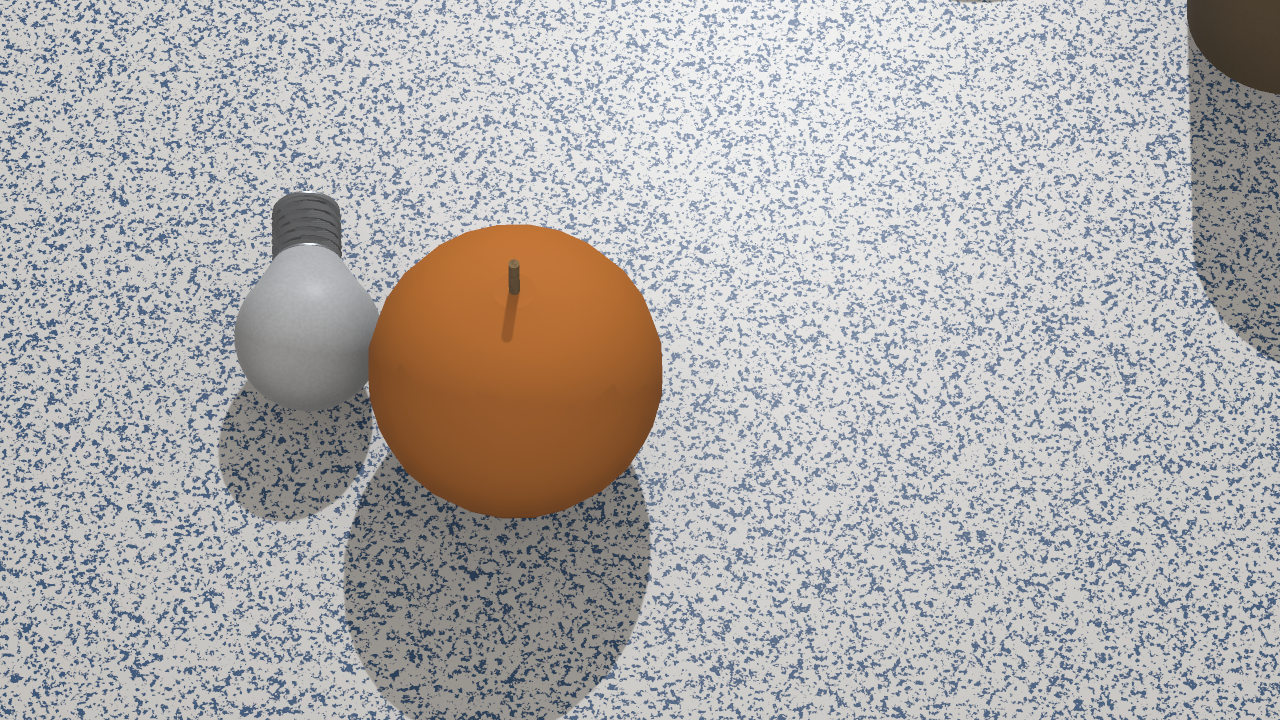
| the bulb at [306, 312] depth from viewpoint | 99 centimetres |
| viewer distance to pixel [1267, 631] | 99 centimetres |
| distance camera to pixel [244, 430] | 101 centimetres |
| pixel [698, 587] depth from viewpoint | 99 centimetres |
| depth of pixel [1242, 376] | 103 centimetres |
| the bulb at [306, 312] / pixel [1242, 376] distance | 23 centimetres |
| depth at pixel [744, 310] | 104 centimetres |
